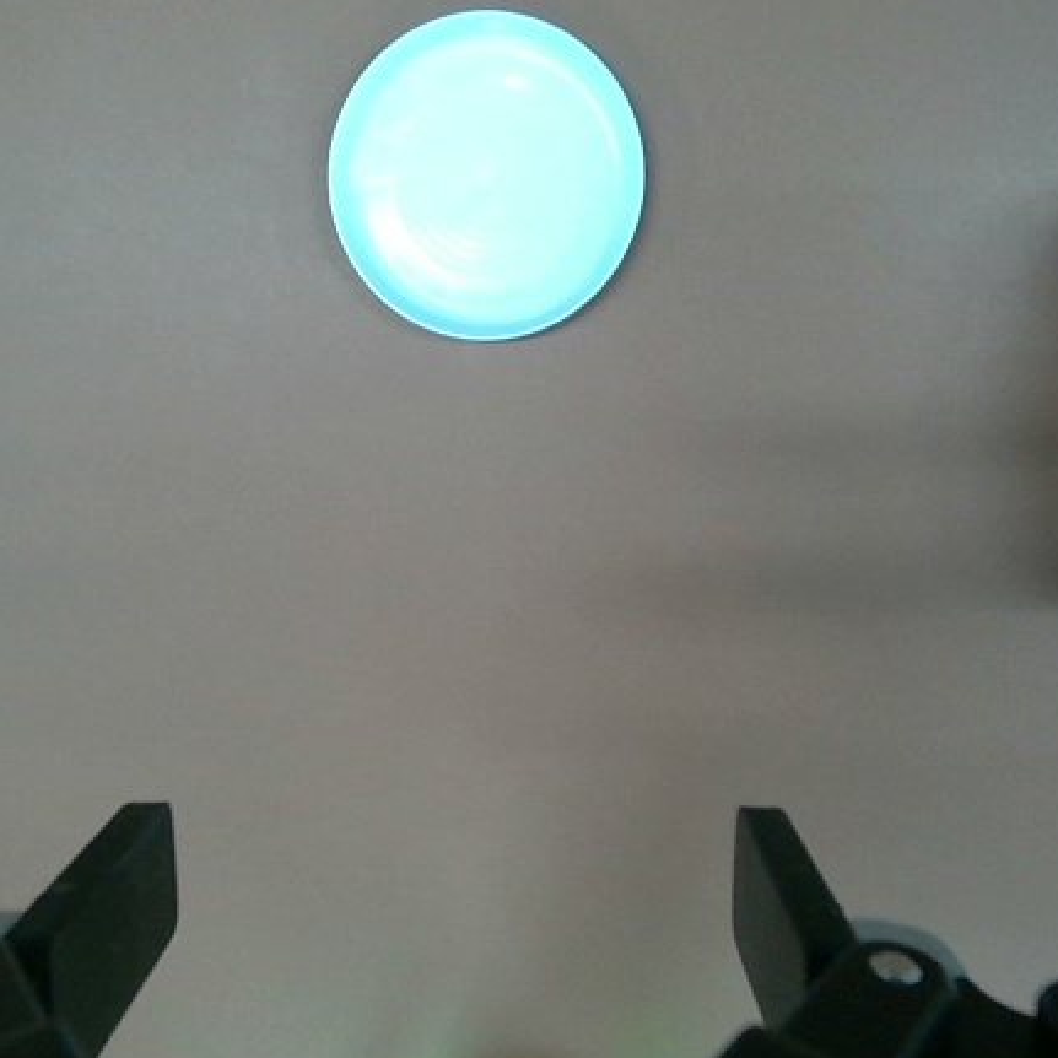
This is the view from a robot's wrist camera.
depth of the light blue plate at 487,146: 22 inches
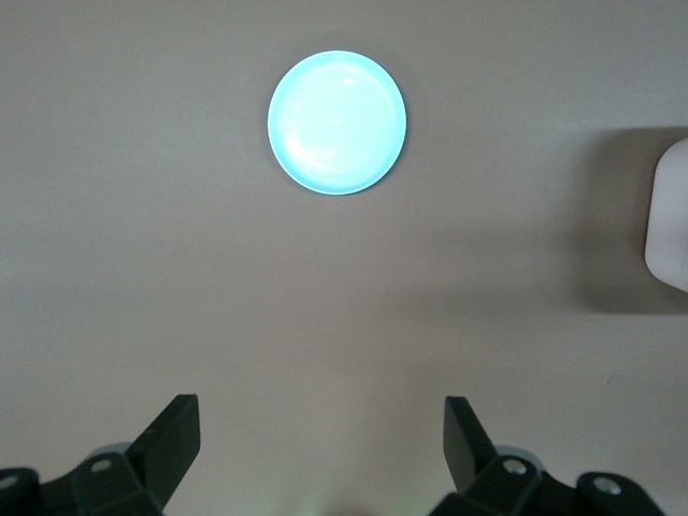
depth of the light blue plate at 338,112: 22 inches
